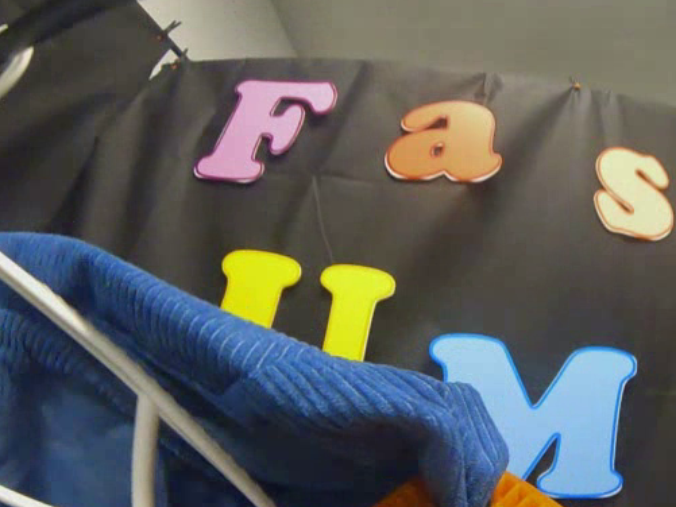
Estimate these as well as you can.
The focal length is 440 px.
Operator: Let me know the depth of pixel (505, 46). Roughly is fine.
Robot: Around 2.04 metres.
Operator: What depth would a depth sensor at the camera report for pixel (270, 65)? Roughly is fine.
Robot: Around 1.05 metres.
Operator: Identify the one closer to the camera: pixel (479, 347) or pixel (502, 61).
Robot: Pixel (479, 347).
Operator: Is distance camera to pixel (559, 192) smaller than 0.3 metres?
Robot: No.
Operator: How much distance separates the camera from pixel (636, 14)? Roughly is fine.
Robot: Around 1.47 metres.
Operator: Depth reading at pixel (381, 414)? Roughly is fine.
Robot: Around 0.11 metres.
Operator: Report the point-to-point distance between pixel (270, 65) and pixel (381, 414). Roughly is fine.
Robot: Around 1.14 metres.
